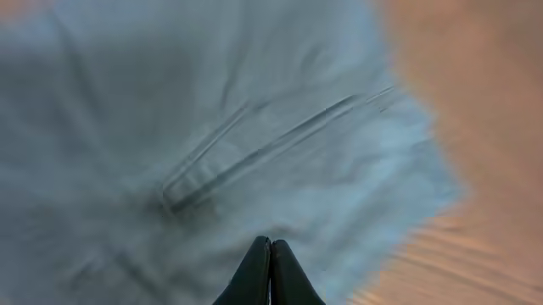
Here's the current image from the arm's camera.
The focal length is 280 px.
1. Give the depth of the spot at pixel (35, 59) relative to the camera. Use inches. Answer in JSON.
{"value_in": 7.4}
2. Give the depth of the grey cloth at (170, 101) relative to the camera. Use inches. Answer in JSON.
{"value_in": 8.5}
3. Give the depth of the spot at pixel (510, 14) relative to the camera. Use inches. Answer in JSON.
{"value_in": 13.1}
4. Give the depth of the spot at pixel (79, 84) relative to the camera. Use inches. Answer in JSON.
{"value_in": 7.7}
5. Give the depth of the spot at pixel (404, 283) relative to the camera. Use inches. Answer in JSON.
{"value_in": 11.6}
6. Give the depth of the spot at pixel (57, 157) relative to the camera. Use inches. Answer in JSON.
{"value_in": 7.6}
